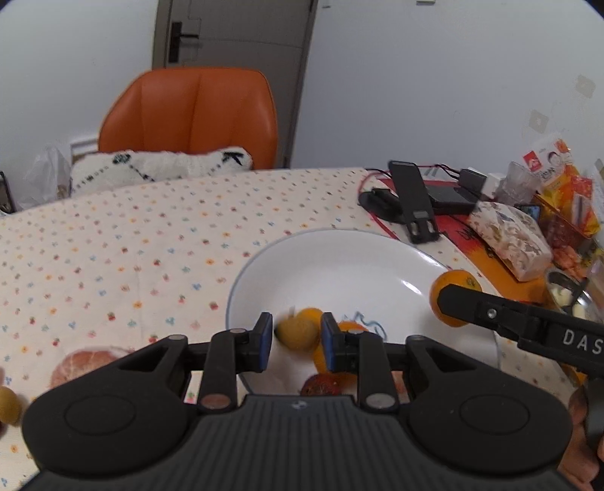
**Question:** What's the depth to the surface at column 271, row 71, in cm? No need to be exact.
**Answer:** 137 centimetres.

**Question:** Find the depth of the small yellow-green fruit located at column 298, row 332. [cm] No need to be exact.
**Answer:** 17 centimetres.

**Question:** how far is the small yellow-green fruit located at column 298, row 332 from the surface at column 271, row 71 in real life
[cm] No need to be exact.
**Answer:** 162 centimetres.

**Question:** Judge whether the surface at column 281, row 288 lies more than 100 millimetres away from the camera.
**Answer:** Yes.

